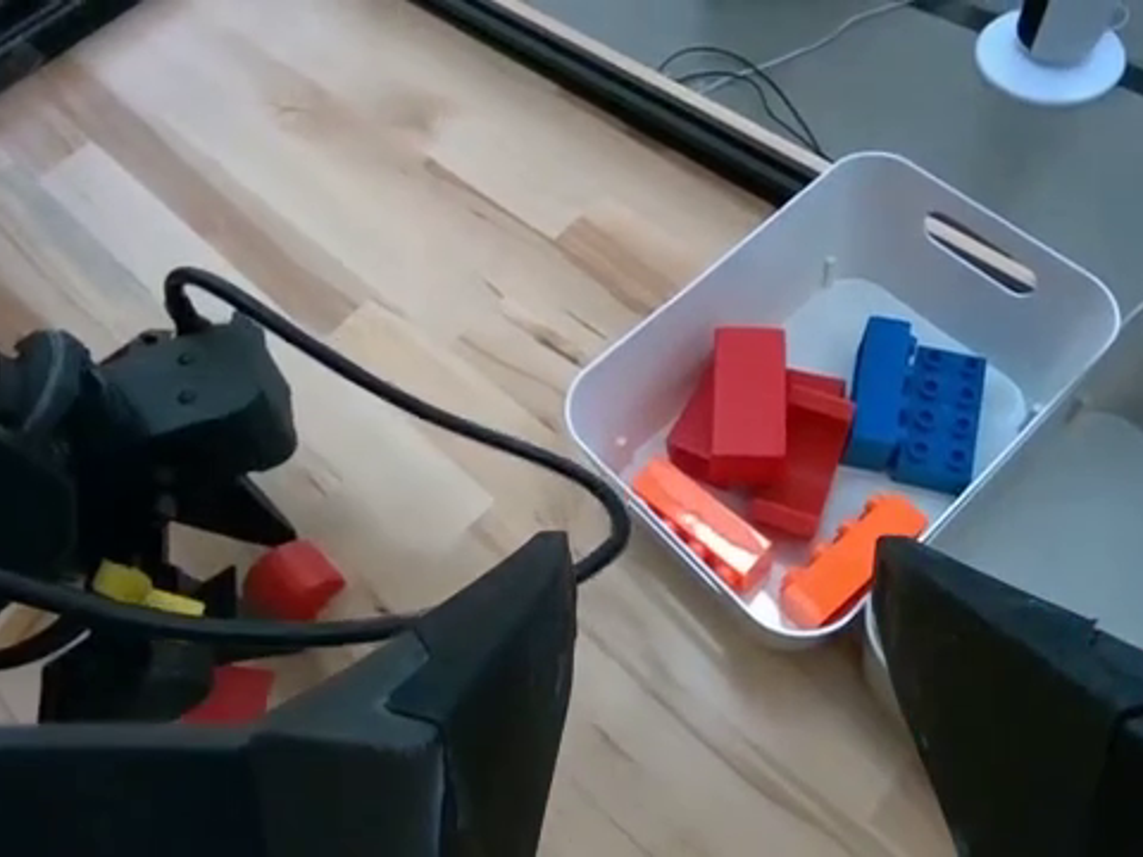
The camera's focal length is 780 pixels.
Q1. Consider the small red block located at (746, 346). Is the blue brick located at (937, 453) to its right or its left in the image?
A1. Right.

Q2. Which direction on screen, down or up, brings the white tray located at (841, 263) to the blue brick located at (937, 453)?
A2. Down.

Q3. Is the gripper opening of 5 cm wide enough to fit around the blue brick located at (937, 453)?
A3. Yes.

Q4. Is the width of the small red block located at (746, 346) smaller than 6 cm?
A4. Yes.

